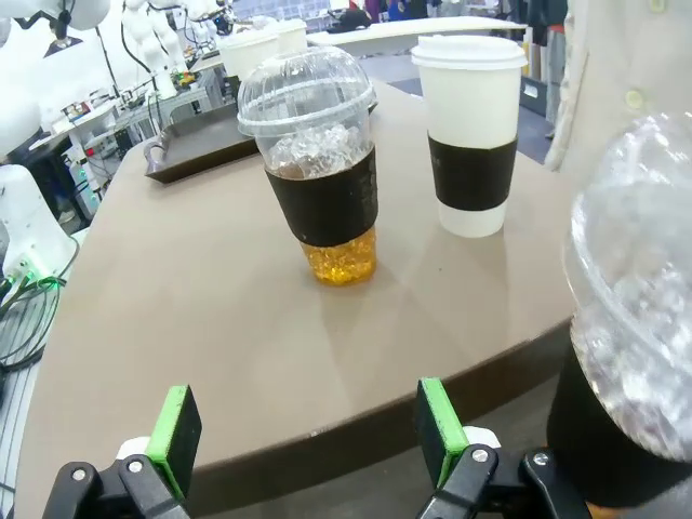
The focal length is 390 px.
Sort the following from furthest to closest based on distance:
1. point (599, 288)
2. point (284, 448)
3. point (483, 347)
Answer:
point (483, 347) > point (284, 448) > point (599, 288)

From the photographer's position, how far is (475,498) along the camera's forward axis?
6.9cm

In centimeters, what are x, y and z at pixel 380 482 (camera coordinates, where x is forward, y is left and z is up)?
(18.6, -1.8, -11.3)

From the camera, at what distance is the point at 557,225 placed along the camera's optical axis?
0.329 metres

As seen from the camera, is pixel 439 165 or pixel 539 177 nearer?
pixel 439 165

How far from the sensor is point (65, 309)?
0.358 metres

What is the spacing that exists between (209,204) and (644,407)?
19.05 inches

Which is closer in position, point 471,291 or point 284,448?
point 284,448

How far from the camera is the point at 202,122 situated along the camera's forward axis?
745 mm

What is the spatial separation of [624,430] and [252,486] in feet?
0.582

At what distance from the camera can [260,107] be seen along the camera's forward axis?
0.729 feet

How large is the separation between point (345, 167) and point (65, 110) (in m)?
2.387

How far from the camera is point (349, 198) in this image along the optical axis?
259mm

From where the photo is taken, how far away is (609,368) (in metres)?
0.087

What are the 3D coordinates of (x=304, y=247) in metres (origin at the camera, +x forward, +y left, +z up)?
(0.301, 0.033, 0.017)

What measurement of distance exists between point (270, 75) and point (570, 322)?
0.239 m

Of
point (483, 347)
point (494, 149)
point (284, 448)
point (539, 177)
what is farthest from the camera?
point (539, 177)

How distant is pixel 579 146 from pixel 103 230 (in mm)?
645

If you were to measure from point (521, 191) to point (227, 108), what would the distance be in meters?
0.624

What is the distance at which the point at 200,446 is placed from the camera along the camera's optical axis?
220 millimetres

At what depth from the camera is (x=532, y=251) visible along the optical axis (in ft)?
1.013

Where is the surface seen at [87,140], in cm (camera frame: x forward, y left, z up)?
(200.3, 164.7, 82.0)
